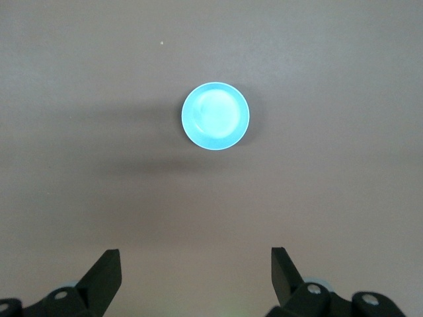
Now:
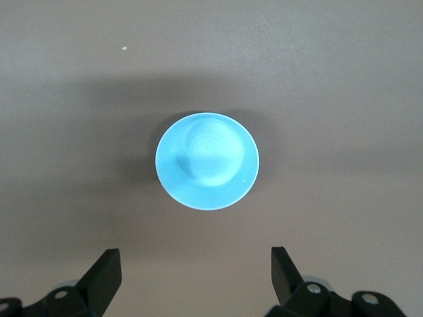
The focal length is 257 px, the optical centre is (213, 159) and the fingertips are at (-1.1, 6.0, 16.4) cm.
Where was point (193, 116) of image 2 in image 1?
[207, 85]
